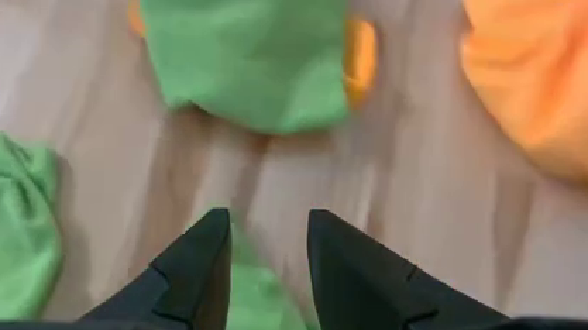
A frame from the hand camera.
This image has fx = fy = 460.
If the left and right halves of the photo were swapped, would the orange towel at (573, 48) end up in the right half?
a. no
b. yes
a
Say the orange towel at (573, 48) is blown rightward. Does it drift toward the edge or the middle of the image?
a. the edge
b. the middle
a
